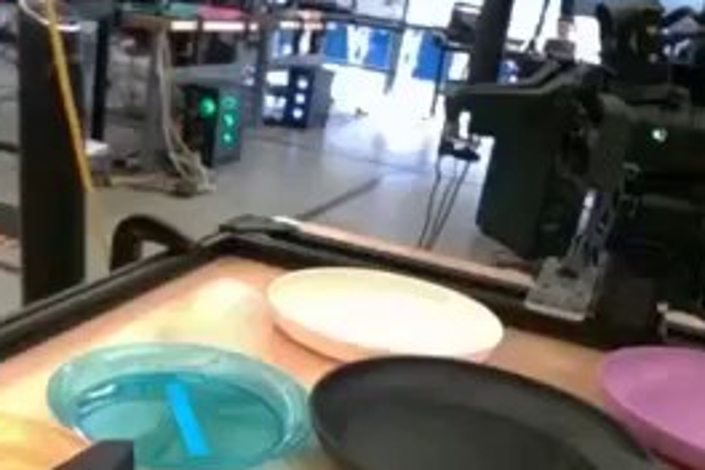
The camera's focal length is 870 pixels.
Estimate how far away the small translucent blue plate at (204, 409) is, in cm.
52.6
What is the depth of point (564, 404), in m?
0.580
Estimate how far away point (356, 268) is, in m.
0.818
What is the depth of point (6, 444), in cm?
46.0
